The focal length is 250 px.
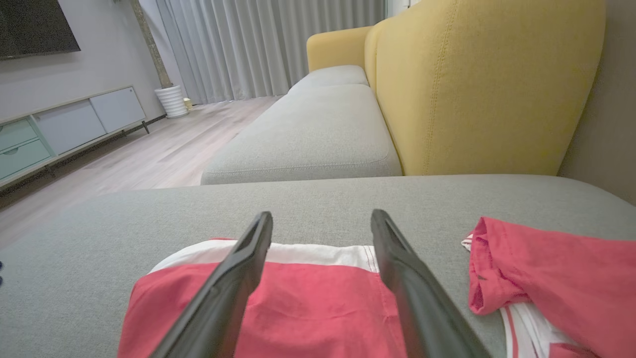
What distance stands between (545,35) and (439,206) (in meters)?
0.343

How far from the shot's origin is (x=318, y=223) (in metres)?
0.336

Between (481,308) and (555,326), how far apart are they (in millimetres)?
53

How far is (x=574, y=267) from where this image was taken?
8.02 inches

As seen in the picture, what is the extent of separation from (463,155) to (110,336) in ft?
2.030

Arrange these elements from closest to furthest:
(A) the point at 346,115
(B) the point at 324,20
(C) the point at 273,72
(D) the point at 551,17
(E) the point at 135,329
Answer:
(E) the point at 135,329 → (D) the point at 551,17 → (A) the point at 346,115 → (B) the point at 324,20 → (C) the point at 273,72

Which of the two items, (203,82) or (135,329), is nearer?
(135,329)

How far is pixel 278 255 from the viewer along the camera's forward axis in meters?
0.247

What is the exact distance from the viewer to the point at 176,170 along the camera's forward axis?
63.81 inches

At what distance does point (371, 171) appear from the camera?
60.6 cm

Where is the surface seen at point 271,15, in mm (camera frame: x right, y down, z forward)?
(-622, -2397, 3150)

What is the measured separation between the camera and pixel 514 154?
48.5cm

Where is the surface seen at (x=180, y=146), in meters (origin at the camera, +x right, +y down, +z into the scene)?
(-1.178, -0.445, 2.067)

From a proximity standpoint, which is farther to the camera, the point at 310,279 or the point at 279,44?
the point at 279,44

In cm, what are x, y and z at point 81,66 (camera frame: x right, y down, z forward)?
(-226.7, -126.5, 221.5)

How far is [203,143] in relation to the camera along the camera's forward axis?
2.037m

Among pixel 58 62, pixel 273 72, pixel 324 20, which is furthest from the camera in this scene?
pixel 273 72

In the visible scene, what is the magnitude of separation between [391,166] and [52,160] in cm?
244.8

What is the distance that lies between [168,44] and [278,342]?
4.520m

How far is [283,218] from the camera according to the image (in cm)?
35.7

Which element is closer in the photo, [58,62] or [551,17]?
[551,17]

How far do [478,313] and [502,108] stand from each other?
0.412 m

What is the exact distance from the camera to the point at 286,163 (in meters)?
0.638
